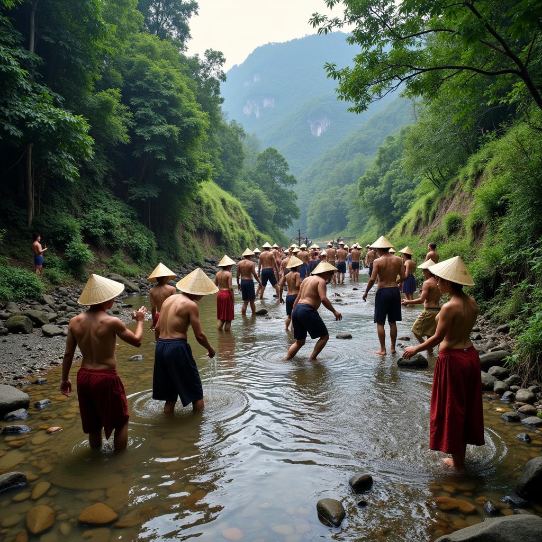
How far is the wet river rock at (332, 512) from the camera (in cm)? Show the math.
Endpoints: (316, 512), (345, 512)
Actual span ≈ 23.7 cm
Span in the image = 345 - 316 = 29 px
Focal length ≈ 380 px
Distance = focal length · actual span / span in the image = 380 · 23.7 / 29 = 310.6 cm
